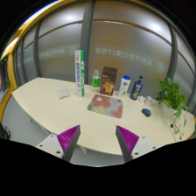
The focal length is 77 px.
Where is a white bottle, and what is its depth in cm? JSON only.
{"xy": [125, 85], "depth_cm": 60.7}
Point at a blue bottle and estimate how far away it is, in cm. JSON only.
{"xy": [137, 87], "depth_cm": 58.8}
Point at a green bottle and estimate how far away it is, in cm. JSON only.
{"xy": [95, 81], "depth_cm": 64.0}
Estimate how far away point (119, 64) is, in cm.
70.0
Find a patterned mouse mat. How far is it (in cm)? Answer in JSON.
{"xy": [104, 105], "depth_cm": 58.8}
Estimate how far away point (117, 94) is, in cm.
69.7
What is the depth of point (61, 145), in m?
0.078
